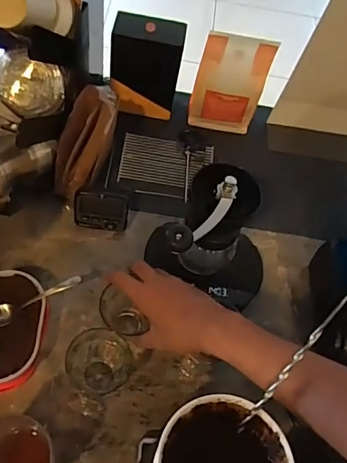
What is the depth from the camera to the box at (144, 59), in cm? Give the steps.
Opposite edges: (151, 17), (134, 114)
True span across the view ≈ 17.3 cm
Span in pixels = sqrt((151 - 134)^2 + (114 - 17)^2) = 98 px
Focal length ≈ 440 px
Distance from the camera = focal length * true span / span in pixels = 440 * 17.3 / 98 = 77.7 cm
